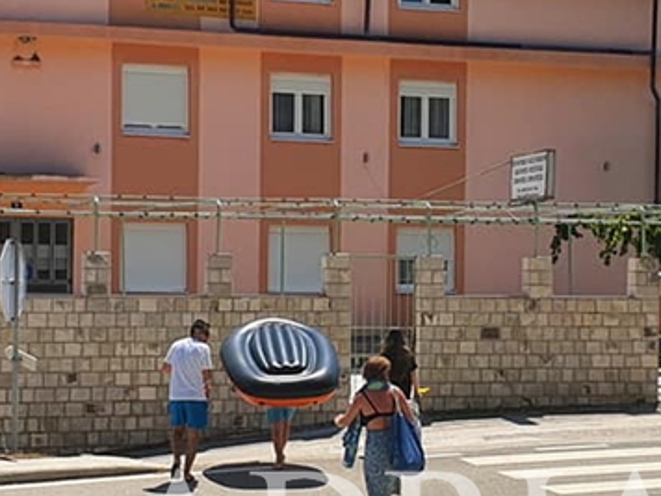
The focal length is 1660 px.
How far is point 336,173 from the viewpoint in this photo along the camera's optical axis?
113 ft

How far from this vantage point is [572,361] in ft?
80.6

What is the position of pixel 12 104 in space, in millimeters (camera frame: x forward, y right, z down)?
(32081, -6110, -2750)

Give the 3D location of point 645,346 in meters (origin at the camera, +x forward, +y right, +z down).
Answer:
(24.87, 4.76, 1.49)

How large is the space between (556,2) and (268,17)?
6353 millimetres

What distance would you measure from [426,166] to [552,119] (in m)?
3.04

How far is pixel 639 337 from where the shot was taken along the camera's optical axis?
24.9m

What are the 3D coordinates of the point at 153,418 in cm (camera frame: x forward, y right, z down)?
(2213, -235, 227)

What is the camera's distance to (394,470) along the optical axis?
44.6ft

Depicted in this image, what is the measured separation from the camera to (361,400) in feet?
45.0

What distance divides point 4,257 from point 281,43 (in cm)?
1440

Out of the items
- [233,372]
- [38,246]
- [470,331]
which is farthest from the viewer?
[38,246]

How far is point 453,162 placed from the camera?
115ft

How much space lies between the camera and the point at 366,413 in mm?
13690

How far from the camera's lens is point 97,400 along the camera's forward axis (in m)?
21.9

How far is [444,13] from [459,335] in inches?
491

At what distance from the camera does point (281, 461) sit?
18.9 metres

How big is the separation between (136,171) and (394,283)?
18.9ft

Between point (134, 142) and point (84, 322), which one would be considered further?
point (134, 142)

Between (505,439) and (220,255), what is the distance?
4.54 metres

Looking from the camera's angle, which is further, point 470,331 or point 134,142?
point 134,142

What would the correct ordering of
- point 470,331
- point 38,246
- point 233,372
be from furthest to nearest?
1. point 38,246
2. point 470,331
3. point 233,372
